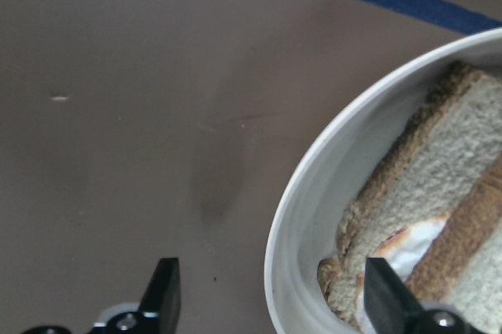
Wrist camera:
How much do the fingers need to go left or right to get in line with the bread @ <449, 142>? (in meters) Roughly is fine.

0.07 meters to the right

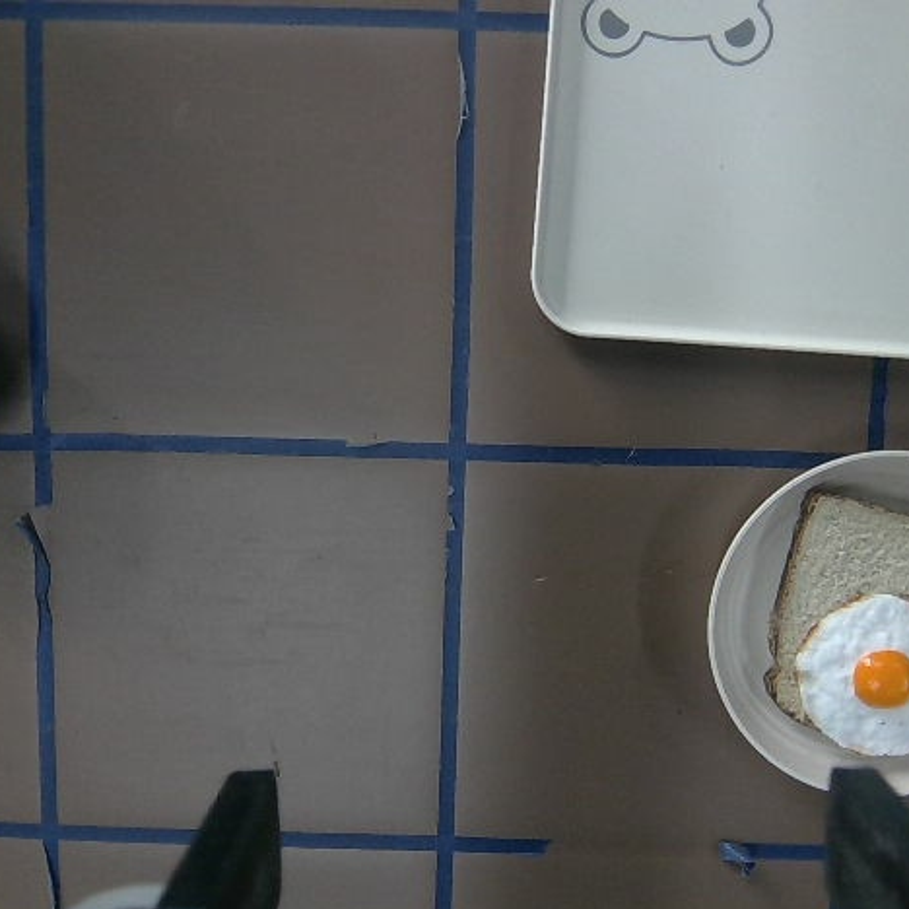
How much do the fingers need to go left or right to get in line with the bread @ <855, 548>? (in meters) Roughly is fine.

0.20 meters to the right

